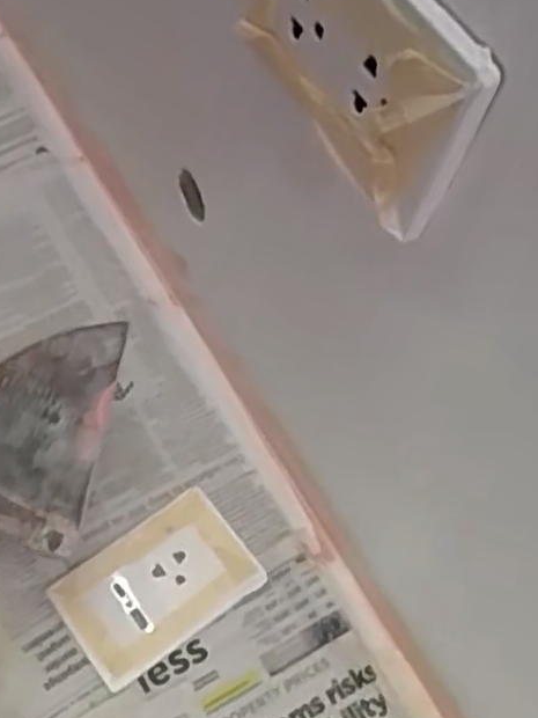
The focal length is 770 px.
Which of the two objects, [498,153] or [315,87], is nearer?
[498,153]

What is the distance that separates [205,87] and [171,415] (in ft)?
0.742

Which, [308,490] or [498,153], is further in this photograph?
[308,490]

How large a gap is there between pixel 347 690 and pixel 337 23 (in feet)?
1.214

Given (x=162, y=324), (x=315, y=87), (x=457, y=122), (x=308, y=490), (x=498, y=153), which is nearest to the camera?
(x=457, y=122)

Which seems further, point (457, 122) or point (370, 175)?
point (370, 175)

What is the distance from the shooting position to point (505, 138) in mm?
257

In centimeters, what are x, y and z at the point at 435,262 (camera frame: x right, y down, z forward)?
(6.6, -3.8, 32.2)

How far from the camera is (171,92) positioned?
43.7 cm

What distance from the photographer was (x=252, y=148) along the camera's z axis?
37.6 centimetres

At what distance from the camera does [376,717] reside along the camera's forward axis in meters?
0.460

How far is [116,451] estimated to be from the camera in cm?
51.3

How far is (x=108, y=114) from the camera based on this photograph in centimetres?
52.3

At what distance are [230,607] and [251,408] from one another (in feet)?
0.435

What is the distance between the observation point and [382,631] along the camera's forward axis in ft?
1.599

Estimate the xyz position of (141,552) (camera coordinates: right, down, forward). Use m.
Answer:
(-0.082, 0.124, 0.480)

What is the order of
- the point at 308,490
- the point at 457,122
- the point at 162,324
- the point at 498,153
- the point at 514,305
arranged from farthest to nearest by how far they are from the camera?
the point at 162,324 > the point at 308,490 > the point at 514,305 > the point at 498,153 > the point at 457,122

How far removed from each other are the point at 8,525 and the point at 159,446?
0.142 meters

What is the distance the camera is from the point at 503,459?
39.9 centimetres

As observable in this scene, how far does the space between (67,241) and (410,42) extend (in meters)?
0.398

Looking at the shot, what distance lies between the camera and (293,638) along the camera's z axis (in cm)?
47.7

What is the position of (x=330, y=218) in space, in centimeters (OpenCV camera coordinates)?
(2.5, -5.8, 33.2)

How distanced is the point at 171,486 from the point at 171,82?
25.0cm
